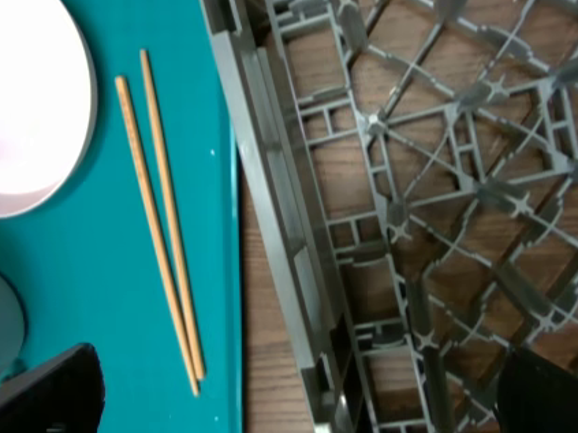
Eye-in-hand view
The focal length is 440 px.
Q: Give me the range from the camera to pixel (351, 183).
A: 293 mm
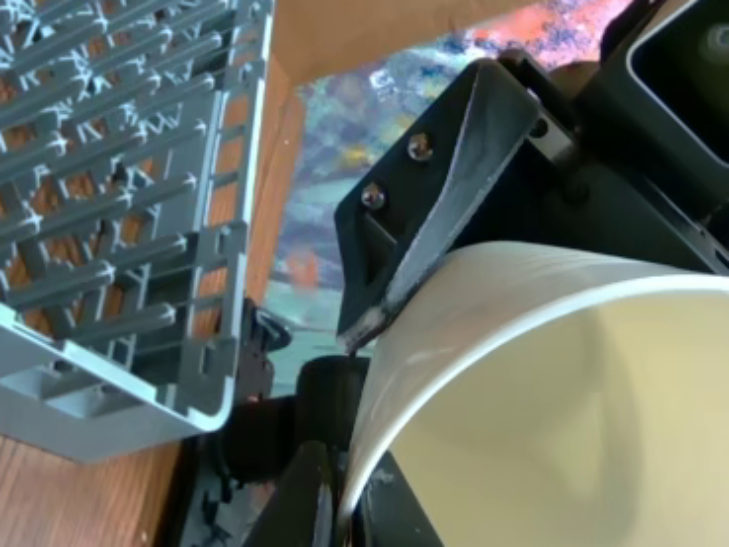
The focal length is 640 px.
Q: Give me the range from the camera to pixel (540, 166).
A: 178 mm
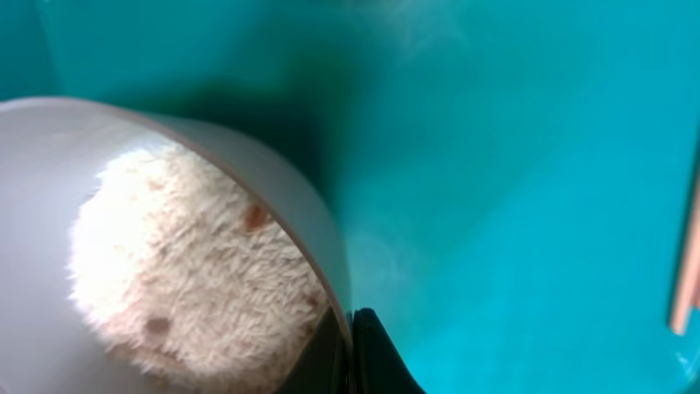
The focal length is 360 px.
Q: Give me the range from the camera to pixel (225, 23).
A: 115 mm
